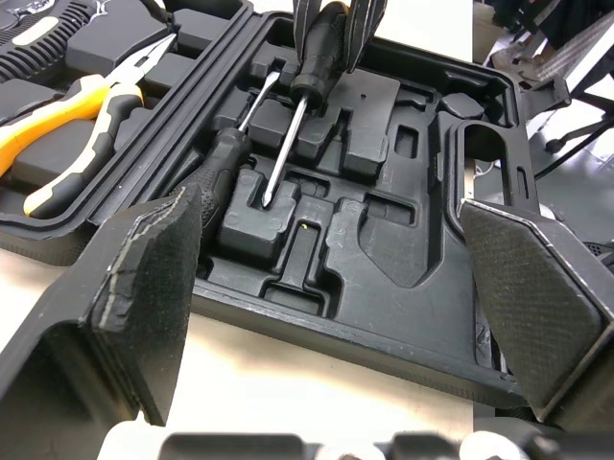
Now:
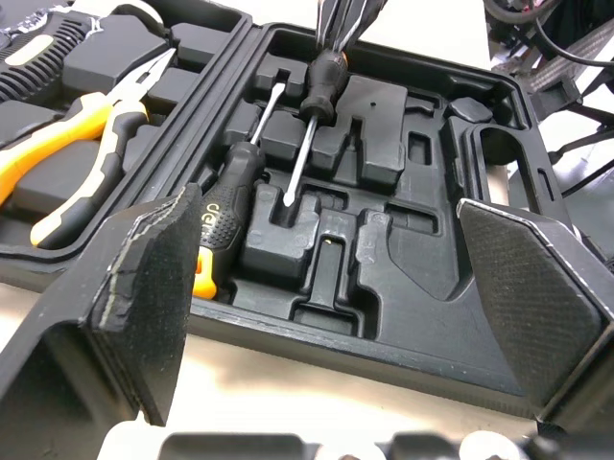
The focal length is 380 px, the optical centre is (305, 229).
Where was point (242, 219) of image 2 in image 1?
[221, 201]
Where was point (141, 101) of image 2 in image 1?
[137, 84]
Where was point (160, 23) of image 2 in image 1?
[163, 8]
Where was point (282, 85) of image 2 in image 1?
[276, 74]
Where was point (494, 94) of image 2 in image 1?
[488, 91]
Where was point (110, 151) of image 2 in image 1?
[103, 131]
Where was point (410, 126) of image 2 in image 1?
[399, 120]
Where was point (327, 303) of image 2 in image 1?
[297, 283]
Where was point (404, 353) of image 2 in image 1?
[356, 332]
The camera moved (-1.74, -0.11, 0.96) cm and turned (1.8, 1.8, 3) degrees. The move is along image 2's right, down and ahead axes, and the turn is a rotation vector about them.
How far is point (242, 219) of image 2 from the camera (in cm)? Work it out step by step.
In image 1: (221, 201)
Lens distortion: small
Without the rotation = (221, 201) rotated by (-1.8, -1.8, -3) degrees = (207, 218)
Disparity in x = 207 - 242 = -35 px
Pixels from centre = 207 - 305 = -98 px
Depth = (focal length * move right - pixels from centre * move ahead) / disparity = (380 * (-1.74) - (-98) * 0.96) / (-35) = (-661.2 - (-94.08)) / (-35) = -567.12 / (-35) = 16.2 cm
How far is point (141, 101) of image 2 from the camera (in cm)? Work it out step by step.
In image 1: (137, 84)
Lens distortion: small
Without the rotation = (137, 84) rotated by (-1.8, -1.8, -3) degrees = (117, 105)
Disparity in x = 117 - 141 = -24 px
Pixels from centre = 117 - 305 = -188 px
Depth = (focal length * move right - pixels from centre * move ahead) / disparity = (380 * (-1.74) - (-188) * 0.96) / (-24) = (-661.2 - (-180.48)) / (-24) = -480.72 / (-24) = 20.0 cm
